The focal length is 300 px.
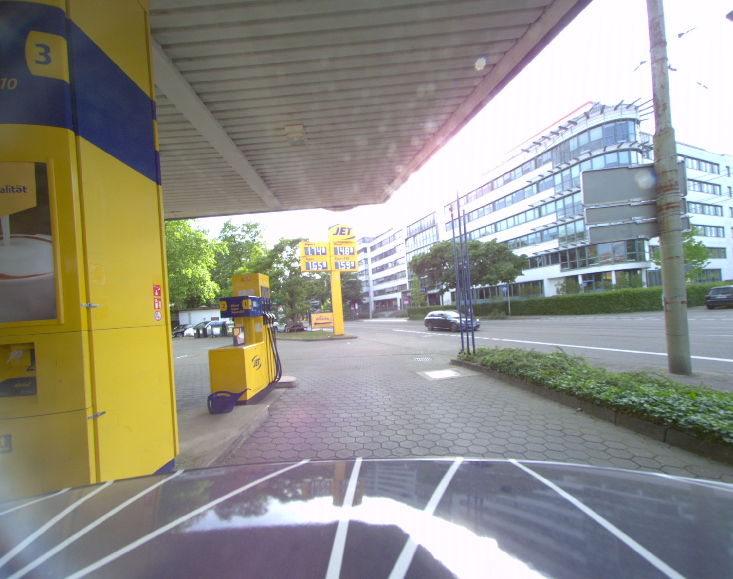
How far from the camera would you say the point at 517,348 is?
1218 cm

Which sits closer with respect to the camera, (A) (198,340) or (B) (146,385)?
(B) (146,385)

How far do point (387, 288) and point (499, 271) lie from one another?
4714cm

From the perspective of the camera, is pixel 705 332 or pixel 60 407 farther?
pixel 705 332

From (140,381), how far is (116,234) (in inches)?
46.3

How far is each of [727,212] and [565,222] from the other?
109ft

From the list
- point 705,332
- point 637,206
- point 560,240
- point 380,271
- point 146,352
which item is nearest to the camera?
point 146,352

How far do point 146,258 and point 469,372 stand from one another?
6946 millimetres

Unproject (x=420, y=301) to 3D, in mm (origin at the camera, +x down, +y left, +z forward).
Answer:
(2170, -9456, 52578)

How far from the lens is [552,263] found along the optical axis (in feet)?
122

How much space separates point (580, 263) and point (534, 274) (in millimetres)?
5571

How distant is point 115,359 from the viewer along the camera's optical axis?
2.14 metres

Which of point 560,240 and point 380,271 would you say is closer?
point 560,240

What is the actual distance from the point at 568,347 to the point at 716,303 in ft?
65.7

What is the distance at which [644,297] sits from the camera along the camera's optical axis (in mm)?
23990

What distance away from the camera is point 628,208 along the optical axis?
21.1ft

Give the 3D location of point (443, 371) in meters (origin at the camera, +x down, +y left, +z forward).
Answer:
(2.25, -2.08, 8.01)

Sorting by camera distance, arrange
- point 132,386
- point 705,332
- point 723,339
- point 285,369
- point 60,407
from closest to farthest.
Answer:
point 60,407 < point 132,386 < point 285,369 < point 723,339 < point 705,332

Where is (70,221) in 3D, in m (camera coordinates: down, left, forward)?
(-0.45, 1.95, 1.95)

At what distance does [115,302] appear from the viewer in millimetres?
2210

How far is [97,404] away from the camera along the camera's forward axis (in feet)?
6.37

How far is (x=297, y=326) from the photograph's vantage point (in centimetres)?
2820

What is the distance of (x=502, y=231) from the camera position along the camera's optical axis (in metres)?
43.7
